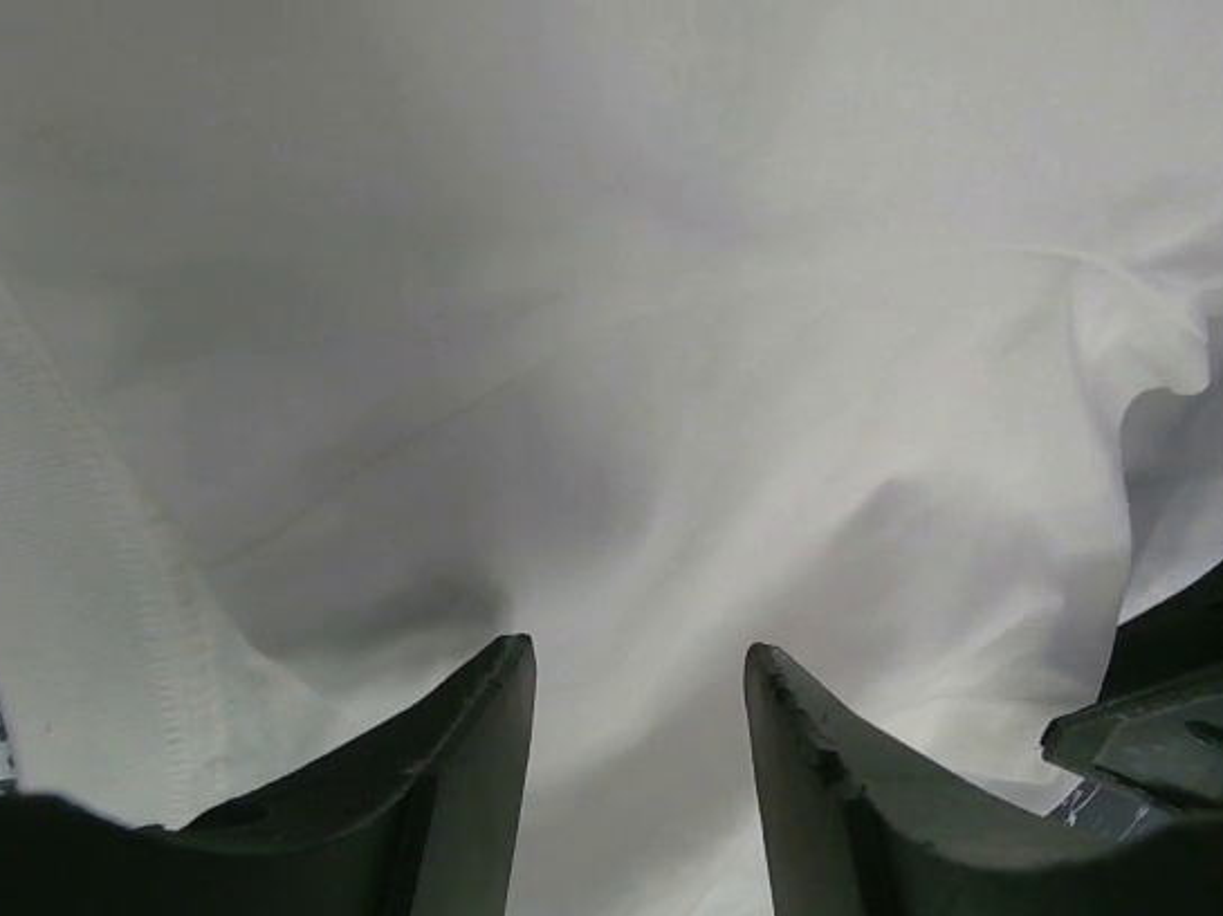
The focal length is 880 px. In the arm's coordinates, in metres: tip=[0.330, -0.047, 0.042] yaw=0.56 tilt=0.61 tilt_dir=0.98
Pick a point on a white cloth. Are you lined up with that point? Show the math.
White cloth: pixel (373, 335)
Where the gripper would land if lowered straight down: (574, 589)
Offset right in the image ~ -0.029 m
Offset up in the image ~ 0.057 m
Image right, in the arm's axes = (cos(yaw), sin(yaw)) = (cos(0.56), sin(0.56)) = (0.847, 0.531)
Image up, in the arm's axes = (-sin(yaw), cos(yaw)) = (-0.531, 0.847)
Move = offset right * image right + offset up * image up = -0.029 * (0.847, 0.531) + 0.057 * (-0.531, 0.847) = (-0.055, 0.033) m
Goal = tip + move = (0.330, -0.047) + (-0.055, 0.033) = (0.275, -0.014) m
Length of the move = sqrt((-0.055)**2 + 0.033**2) = 0.064 m
Lined up (within 0.02 m)? 0.064 >= 0.02, so no
